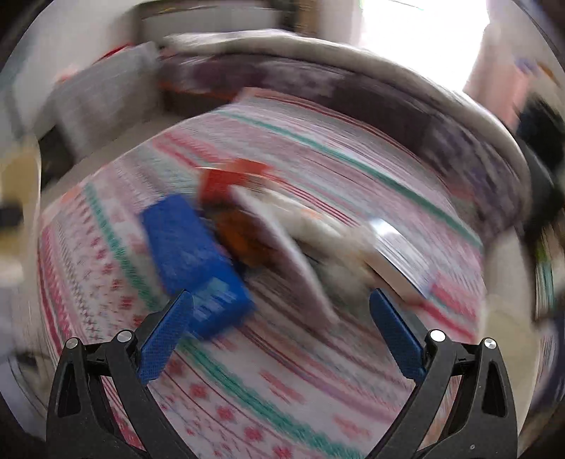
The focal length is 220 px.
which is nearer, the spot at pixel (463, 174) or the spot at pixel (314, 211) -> The spot at pixel (314, 211)
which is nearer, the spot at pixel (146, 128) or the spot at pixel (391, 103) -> The spot at pixel (391, 103)
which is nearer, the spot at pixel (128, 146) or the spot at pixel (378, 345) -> The spot at pixel (378, 345)
